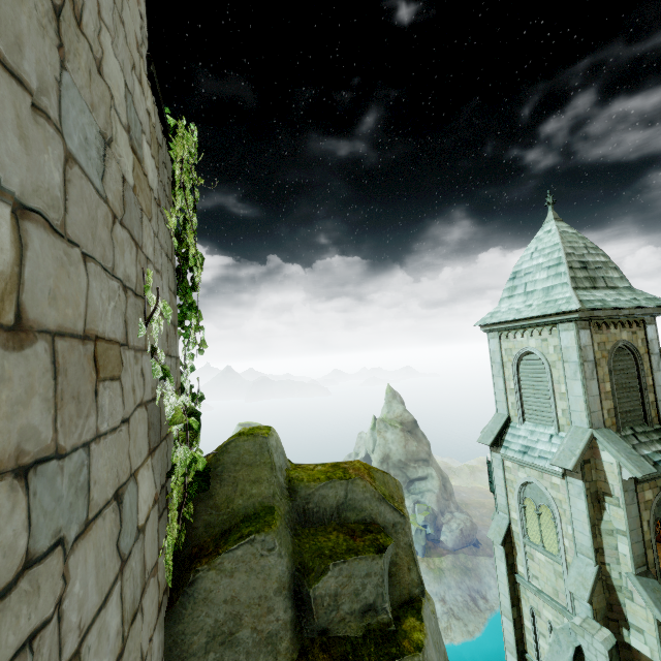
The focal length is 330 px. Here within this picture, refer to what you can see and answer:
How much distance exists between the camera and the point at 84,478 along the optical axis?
1250 mm

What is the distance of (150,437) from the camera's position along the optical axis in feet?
7.52

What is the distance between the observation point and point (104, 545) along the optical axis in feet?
4.62

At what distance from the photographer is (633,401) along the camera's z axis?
1430cm

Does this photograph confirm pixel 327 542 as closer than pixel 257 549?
No

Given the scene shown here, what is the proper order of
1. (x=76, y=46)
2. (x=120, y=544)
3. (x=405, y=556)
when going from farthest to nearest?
(x=405, y=556) → (x=120, y=544) → (x=76, y=46)

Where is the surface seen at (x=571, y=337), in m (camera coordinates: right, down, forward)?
(10.12, 0.28, 13.87)

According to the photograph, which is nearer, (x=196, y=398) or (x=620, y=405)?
(x=196, y=398)

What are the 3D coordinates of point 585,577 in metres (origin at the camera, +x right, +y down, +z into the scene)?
(9.83, 9.55, 12.77)

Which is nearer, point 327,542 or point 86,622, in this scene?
point 86,622

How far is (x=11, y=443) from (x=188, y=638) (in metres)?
2.51

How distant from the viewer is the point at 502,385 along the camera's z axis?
17.5 meters

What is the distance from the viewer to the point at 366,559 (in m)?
2.78

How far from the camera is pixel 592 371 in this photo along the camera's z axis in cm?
1365

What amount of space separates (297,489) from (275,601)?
2.87 ft

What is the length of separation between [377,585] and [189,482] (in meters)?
1.81

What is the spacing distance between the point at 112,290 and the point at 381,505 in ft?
10.0

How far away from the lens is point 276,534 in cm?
275

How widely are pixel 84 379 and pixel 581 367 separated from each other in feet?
54.7

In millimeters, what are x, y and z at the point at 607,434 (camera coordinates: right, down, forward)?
(10986, 4112, 13094)

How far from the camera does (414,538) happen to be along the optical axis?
2265 inches

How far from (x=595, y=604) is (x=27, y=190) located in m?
19.2

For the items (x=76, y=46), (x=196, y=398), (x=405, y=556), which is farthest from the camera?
(x=196, y=398)
